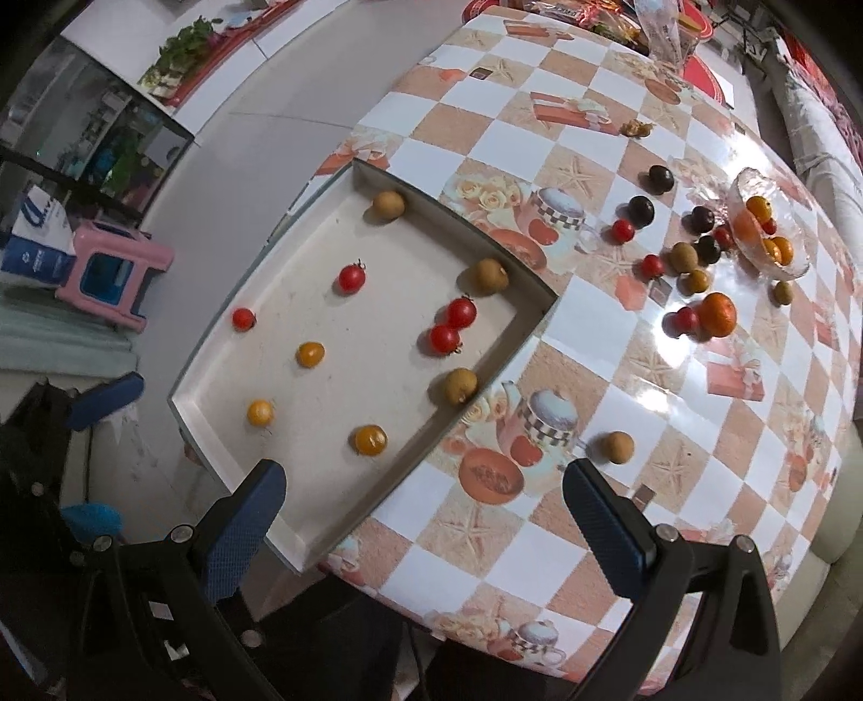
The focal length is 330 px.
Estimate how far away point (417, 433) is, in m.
0.25
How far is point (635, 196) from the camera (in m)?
0.22
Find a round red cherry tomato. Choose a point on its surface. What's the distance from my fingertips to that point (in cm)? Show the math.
Where the fingertips would meet: at (426, 459), depth ≈ 12.9 cm
Round red cherry tomato: at (463, 310), depth ≈ 23.3 cm
Ahead = object depth - fingertip depth = 23.3 - 12.9 = 10.4 cm
Right of the fingertips ≈ 2.7 cm
Down from the fingertips ≈ -7.8 cm
Total distance = sqrt(ahead^2 + right^2 + down^2) = sqrt(10.4^2 + 2.7^2 + (-7.8)^2) = 13.3 cm
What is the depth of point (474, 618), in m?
0.23
